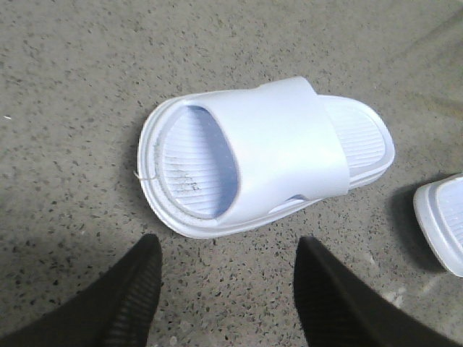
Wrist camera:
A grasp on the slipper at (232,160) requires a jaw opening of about 8.7 cm.
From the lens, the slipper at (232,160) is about 21.0 cm away.
